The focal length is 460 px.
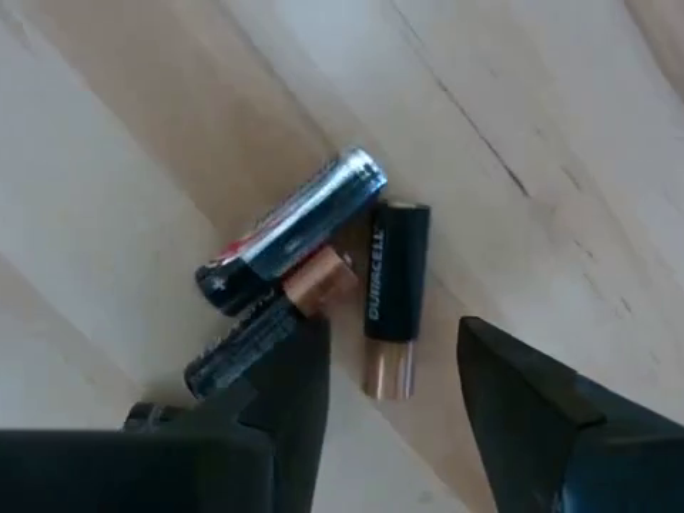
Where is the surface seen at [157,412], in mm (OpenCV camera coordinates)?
(-46, 39, 116)

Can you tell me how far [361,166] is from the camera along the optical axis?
103 mm

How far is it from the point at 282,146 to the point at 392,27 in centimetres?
3.7

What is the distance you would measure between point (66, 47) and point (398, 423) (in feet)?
0.406

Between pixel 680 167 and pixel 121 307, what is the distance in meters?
0.148

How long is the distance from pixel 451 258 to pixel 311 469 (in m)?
0.063

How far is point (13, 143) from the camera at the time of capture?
0.107 metres

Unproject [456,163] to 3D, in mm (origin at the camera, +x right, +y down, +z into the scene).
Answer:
(29, -23, 116)

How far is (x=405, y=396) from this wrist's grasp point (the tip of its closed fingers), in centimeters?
2.2

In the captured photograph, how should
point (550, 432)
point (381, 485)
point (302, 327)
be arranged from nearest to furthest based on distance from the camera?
1. point (550, 432)
2. point (302, 327)
3. point (381, 485)

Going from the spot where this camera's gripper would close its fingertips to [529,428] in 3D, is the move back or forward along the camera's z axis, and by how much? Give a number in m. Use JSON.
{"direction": "back", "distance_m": 0.039}

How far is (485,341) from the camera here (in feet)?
0.293

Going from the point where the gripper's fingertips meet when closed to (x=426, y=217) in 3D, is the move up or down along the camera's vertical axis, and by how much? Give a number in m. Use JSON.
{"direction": "up", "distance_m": 0.029}

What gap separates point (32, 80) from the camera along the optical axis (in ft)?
0.342

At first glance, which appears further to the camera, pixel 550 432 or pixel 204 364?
pixel 204 364

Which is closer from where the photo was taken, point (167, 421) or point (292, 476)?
point (292, 476)

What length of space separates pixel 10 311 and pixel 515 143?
5.19 inches

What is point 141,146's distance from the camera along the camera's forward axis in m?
0.109

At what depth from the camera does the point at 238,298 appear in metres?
0.107

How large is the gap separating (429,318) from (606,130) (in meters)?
0.066

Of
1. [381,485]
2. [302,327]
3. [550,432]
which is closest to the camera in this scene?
[550,432]

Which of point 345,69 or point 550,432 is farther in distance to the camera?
point 345,69

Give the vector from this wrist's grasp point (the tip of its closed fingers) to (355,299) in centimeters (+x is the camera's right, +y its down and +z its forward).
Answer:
(-0.8, -0.8, 1.2)

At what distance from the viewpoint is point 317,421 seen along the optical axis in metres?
0.088

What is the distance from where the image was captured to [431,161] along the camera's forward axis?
4.53 inches

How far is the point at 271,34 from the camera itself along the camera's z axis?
0.106 m

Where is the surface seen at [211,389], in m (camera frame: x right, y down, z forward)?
(-0.031, 0.032, 0.111)
